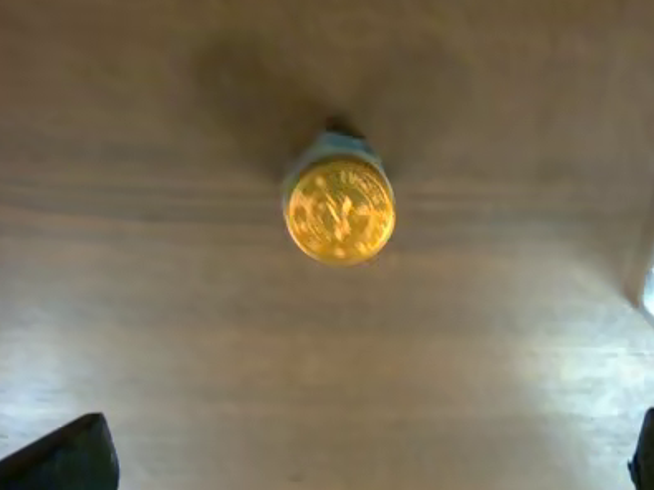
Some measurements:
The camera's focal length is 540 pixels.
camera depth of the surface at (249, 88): 23 cm.
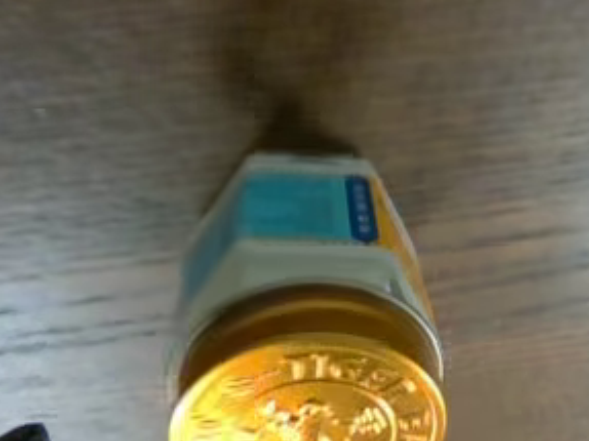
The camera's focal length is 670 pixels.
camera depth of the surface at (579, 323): 15 cm.
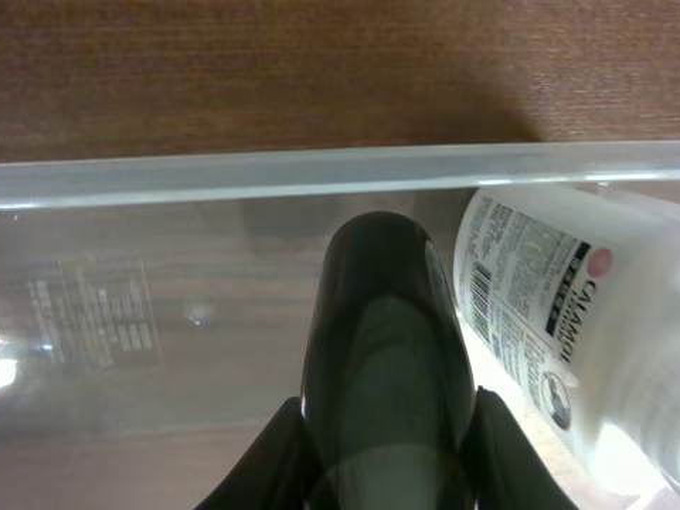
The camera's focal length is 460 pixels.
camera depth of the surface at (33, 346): 19 cm.
